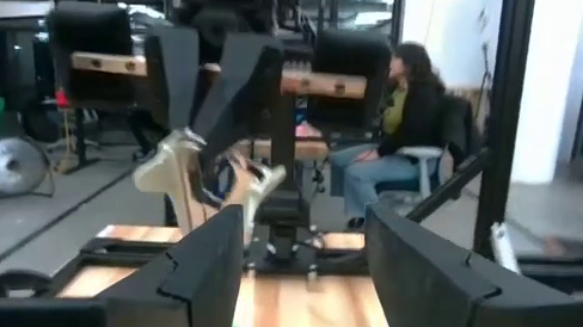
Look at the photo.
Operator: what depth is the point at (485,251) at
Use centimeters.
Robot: Around 70.0 centimeters.
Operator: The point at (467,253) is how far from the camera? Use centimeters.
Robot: It's roughly 7.7 centimeters from the lens.
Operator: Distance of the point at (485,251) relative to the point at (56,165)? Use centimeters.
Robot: Looks like 460.2 centimeters.
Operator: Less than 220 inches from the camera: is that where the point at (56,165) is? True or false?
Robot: true
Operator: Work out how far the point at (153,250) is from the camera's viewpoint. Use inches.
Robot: 29.0 inches or so.
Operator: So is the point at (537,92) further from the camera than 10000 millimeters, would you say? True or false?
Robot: false
